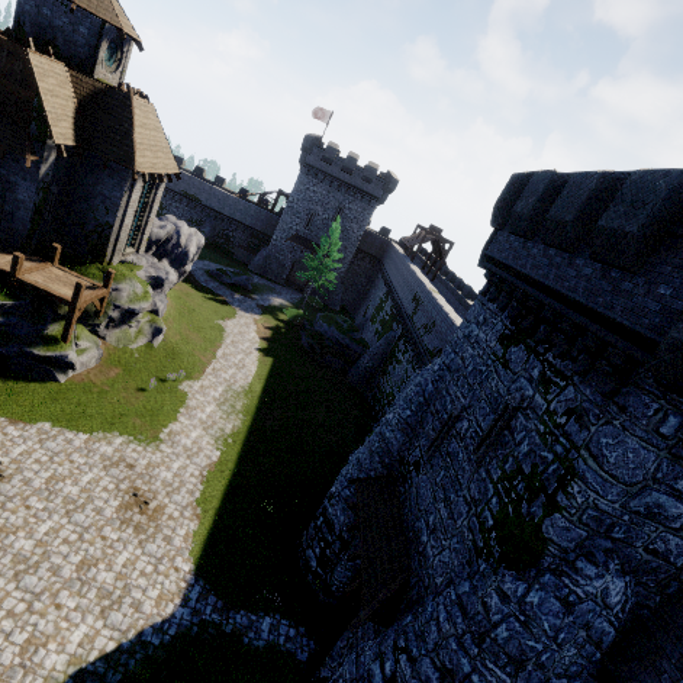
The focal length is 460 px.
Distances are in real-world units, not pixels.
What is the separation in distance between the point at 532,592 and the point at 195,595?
38.2ft

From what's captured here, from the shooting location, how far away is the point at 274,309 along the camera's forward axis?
47.1 meters

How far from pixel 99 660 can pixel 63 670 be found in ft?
3.08

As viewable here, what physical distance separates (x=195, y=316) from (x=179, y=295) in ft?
9.54

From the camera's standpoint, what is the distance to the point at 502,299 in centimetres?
1516

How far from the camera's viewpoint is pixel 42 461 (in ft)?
55.6

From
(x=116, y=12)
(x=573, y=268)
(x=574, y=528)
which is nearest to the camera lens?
(x=574, y=528)

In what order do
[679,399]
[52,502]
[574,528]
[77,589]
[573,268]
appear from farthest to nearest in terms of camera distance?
[52,502]
[77,589]
[573,268]
[574,528]
[679,399]

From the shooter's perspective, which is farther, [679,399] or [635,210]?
[635,210]

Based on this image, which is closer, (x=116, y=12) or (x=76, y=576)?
(x=76, y=576)

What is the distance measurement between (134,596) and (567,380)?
14248 mm

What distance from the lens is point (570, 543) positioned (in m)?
8.88

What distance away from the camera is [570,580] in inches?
347

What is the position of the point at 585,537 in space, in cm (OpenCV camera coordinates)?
(443, 362, 884)

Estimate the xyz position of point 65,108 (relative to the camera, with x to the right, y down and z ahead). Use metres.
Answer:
(-13.68, -11.52, 22.18)

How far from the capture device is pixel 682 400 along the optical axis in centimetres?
798

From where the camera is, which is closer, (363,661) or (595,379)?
(595,379)

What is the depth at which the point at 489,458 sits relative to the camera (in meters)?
11.7

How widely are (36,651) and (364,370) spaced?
97.0ft

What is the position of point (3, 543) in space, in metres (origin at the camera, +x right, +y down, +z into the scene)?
(-10.63, 6.35, 13.59)

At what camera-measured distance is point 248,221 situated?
59.4 m

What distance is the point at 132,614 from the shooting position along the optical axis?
13832mm

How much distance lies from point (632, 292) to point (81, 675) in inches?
633
